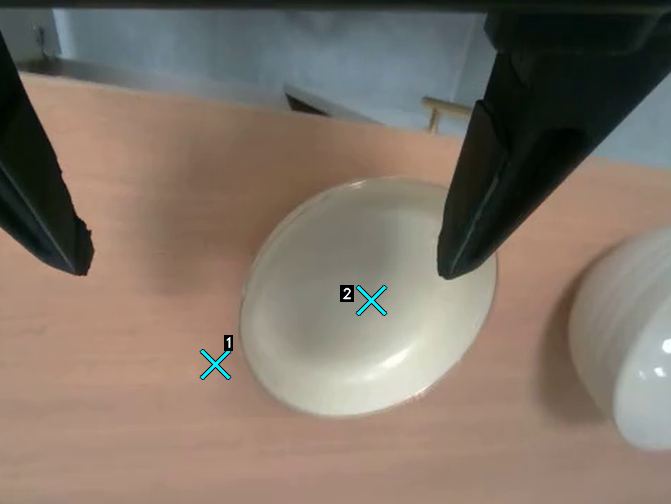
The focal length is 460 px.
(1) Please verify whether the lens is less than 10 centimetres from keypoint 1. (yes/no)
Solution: No.
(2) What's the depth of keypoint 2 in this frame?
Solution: The camera is 27.7 centimetres from keypoint 2.
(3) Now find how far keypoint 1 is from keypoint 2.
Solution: About 10.0 centimetres.
